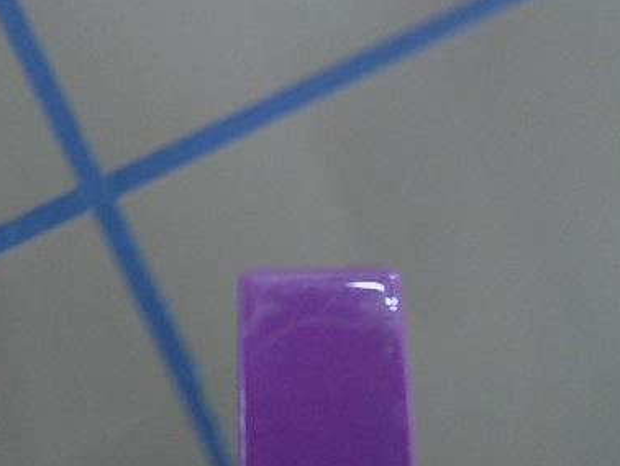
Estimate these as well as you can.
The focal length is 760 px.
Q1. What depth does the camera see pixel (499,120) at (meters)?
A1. 0.317 m

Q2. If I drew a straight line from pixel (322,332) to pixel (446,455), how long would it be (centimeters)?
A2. 17.5 cm

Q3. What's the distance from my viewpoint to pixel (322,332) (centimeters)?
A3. 13.4 cm

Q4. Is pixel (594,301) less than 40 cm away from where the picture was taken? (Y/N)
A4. Y

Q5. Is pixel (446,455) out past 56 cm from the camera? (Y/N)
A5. N

